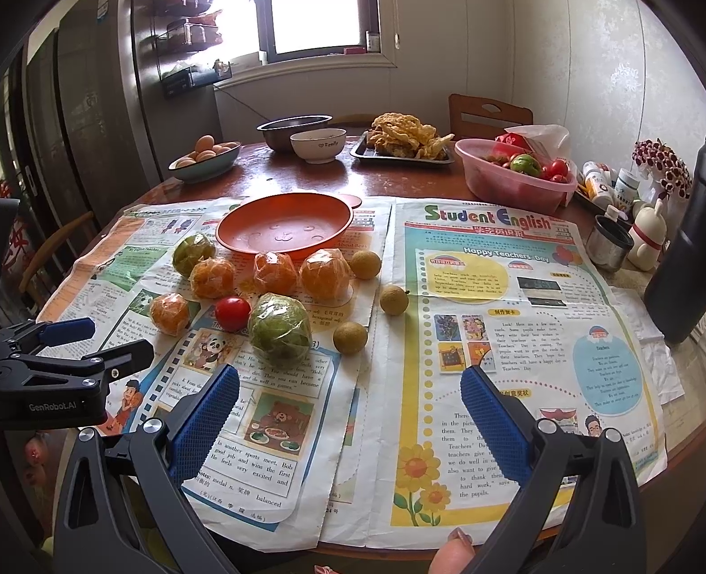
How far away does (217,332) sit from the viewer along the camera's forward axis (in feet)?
0.690

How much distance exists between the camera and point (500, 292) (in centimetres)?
23.1

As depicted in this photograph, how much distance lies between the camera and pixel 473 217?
321mm

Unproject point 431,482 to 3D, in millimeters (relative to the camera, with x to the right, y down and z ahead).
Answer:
(46, 112, 124)

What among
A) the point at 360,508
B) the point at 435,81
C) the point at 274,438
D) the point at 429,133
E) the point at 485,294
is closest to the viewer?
the point at 360,508

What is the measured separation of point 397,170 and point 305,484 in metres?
0.484

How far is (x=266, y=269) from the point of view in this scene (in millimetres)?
210

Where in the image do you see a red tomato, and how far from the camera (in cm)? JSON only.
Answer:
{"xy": [232, 312], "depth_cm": 20.0}

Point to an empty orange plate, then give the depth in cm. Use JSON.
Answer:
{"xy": [286, 230], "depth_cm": 31.4}

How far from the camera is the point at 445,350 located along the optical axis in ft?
0.628

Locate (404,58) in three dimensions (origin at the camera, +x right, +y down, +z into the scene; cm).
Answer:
(24.5, -108.1, 95.3)

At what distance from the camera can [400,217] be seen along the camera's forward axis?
328 millimetres

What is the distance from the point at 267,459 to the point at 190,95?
1340 millimetres

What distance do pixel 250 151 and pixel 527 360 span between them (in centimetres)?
78.1

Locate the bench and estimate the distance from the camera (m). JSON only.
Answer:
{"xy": [263, 185], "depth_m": 0.446}

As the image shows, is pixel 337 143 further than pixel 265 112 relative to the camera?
No

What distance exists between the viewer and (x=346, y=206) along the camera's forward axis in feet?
0.994

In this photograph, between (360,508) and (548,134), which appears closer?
(360,508)

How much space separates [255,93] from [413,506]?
153.5 centimetres

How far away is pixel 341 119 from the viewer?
3.869 feet
